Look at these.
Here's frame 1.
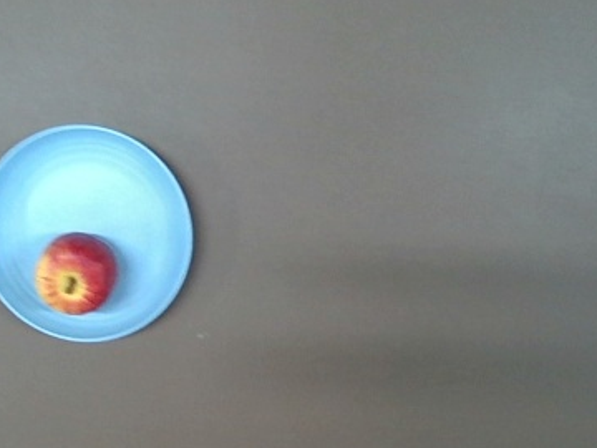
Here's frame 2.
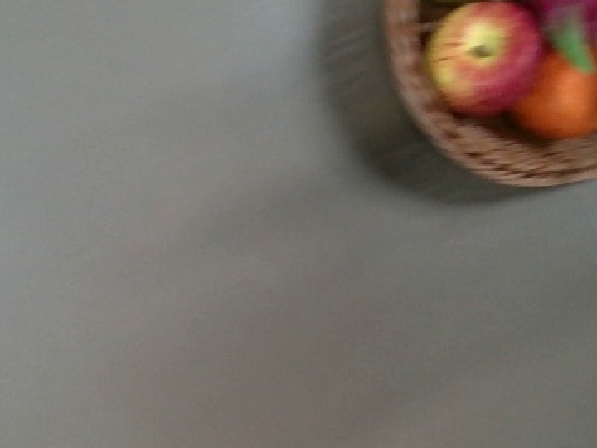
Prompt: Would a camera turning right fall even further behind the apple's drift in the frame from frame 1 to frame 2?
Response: No.

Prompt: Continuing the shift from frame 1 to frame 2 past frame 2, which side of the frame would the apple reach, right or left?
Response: Right.

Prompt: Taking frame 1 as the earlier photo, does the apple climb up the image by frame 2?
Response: Yes.

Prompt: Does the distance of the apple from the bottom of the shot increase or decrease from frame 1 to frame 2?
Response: Increase.

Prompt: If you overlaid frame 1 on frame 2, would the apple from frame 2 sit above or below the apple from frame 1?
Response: Above.

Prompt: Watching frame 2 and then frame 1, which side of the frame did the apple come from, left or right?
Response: Right.

